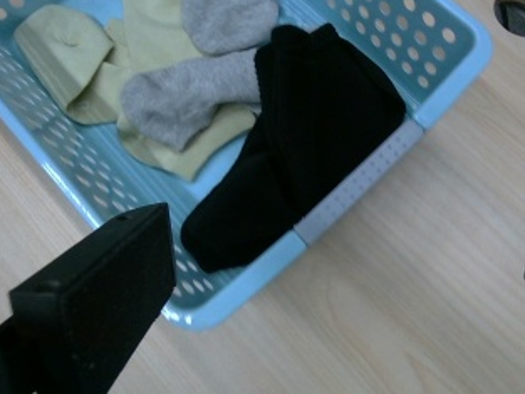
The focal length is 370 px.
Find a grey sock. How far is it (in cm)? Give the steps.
Pixel: (228, 17)
Endpoints: (183, 23), (275, 23)
Size in pixels = 275 - 183 = 92 px
Real size ≈ 6.9 cm
Distance = focal length * real size / size in pixels = 370 * 6.9 / 92 = 27.8 cm
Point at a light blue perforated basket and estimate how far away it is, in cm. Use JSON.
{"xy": [413, 31], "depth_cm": 22.2}
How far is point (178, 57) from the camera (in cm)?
27.0
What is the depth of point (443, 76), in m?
0.229
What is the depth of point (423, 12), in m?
0.207
